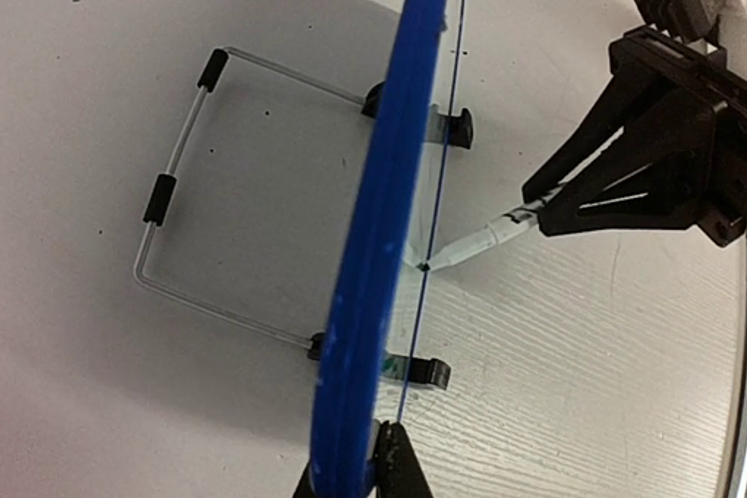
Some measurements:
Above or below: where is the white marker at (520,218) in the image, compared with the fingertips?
above
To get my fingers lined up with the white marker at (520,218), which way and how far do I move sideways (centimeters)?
right: 6.1 cm
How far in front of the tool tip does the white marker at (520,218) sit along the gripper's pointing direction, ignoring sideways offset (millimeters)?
107 mm
